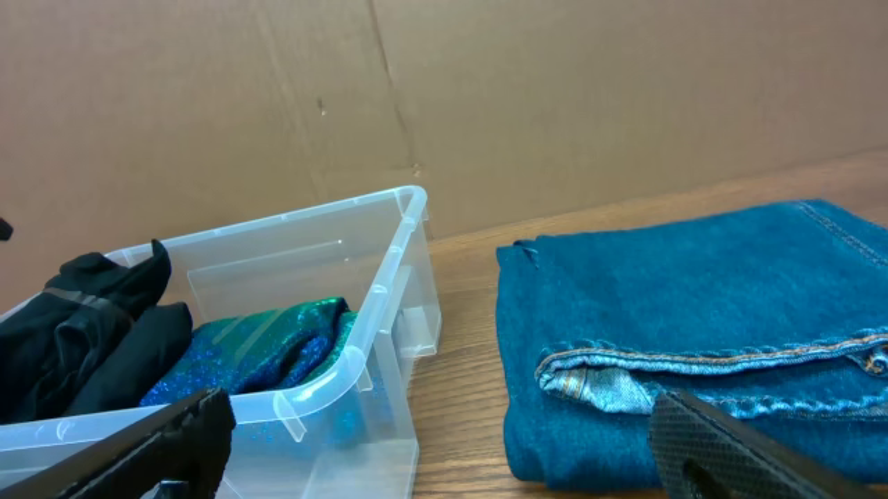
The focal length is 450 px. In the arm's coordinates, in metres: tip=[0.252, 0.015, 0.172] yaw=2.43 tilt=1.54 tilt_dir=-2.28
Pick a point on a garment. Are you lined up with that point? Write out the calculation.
Garment: pixel (63, 333)
Where the gripper would land if it went straight down: below the picture
Error right in the picture ≈ -0.356 m
Error up in the picture ≈ 0.241 m
Picture right, in the arm's axes = (cos(yaw), sin(yaw)) = (cos(2.43), sin(2.43)) = (-0.757, 0.653)
Picture up, in the arm's axes = (-sin(yaw), cos(yaw)) = (-0.653, -0.757)
Move = error right × picture right + error up × picture up = -0.356 × (-0.757, 0.653) + 0.241 × (-0.653, -0.757) = (0.112, -0.415) m
Goal = tip + move = (0.252, 0.015) + (0.112, -0.415) = (0.364, -0.400) m
Length of the move = √(0.112² + (-0.415)²) = 0.430 m
Lined up (within 0.02 m)? 0.430 ≥ 0.02, so no
